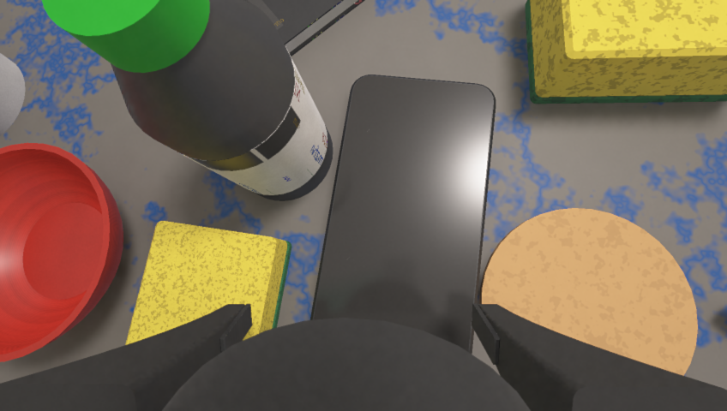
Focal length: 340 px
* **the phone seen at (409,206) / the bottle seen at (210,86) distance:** 10.0 cm
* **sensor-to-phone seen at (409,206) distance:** 16.1 cm
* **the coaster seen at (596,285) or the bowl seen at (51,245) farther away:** The bowl
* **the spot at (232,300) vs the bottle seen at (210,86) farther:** The spot at (232,300)
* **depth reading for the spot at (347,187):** 16.6 cm
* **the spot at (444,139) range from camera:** 16.5 cm
